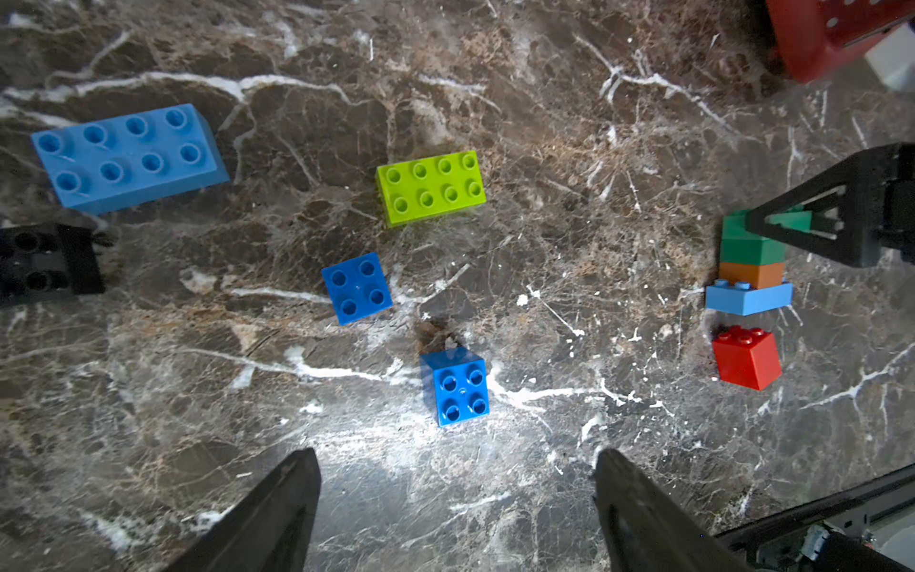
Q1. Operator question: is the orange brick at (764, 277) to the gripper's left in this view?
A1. nope

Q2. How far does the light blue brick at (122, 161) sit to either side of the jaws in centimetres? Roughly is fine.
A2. left by 15 centimetres

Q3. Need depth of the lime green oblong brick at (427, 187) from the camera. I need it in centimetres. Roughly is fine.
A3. ~19 centimetres

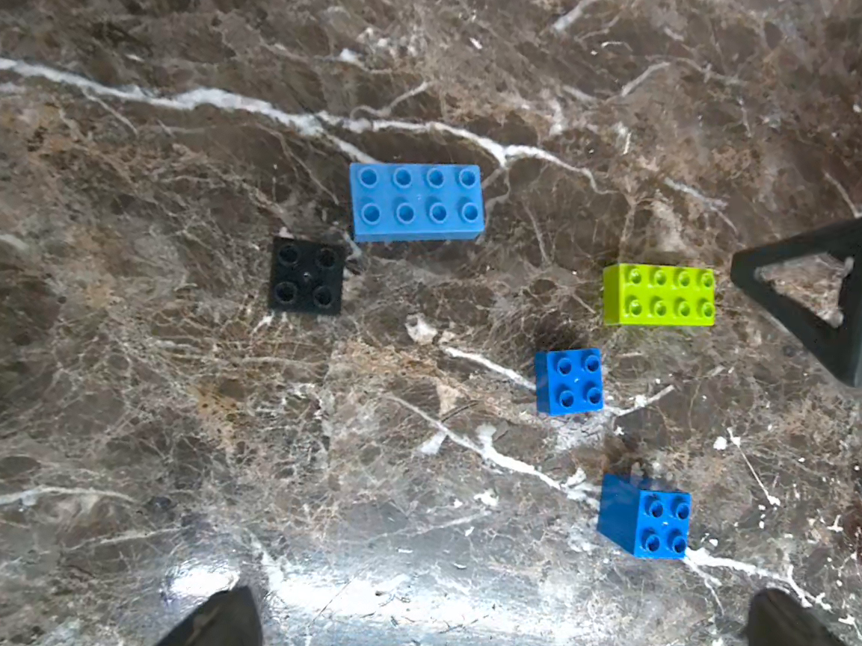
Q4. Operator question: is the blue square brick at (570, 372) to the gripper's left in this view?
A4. nope

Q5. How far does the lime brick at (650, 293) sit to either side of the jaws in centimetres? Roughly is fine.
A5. right by 9 centimetres

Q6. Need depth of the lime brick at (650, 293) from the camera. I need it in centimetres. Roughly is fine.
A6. ~28 centimetres

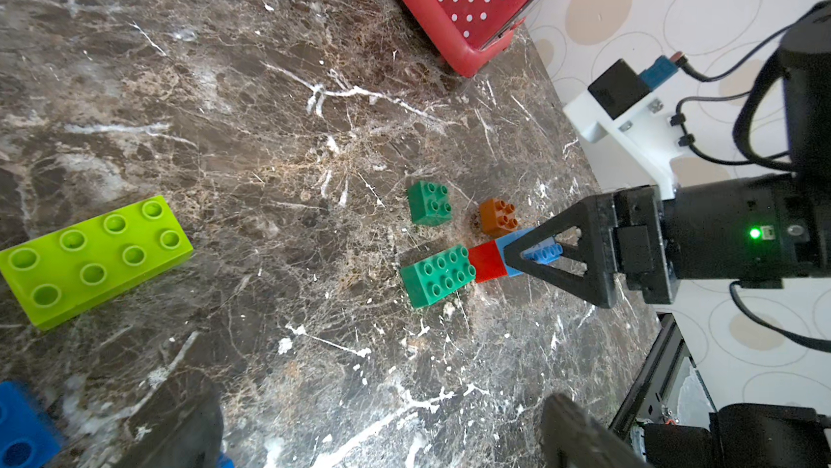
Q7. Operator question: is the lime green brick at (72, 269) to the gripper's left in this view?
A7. yep

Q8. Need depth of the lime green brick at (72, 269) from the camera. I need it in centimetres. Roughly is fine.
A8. ~14 centimetres

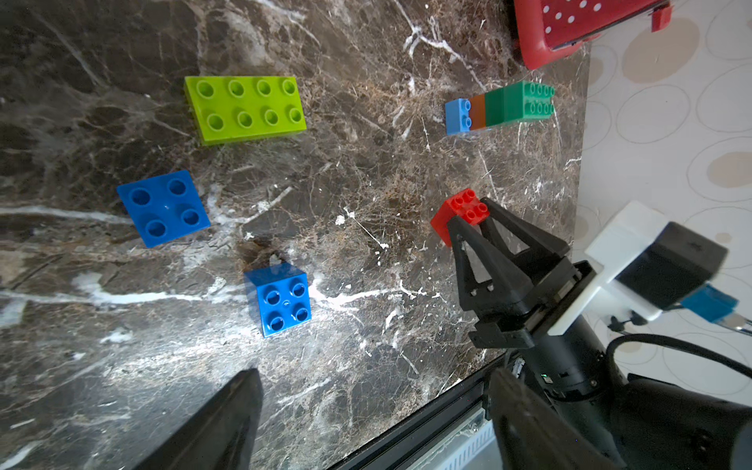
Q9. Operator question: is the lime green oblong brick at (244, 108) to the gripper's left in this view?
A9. yep

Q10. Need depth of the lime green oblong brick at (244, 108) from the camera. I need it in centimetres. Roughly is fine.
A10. ~16 centimetres

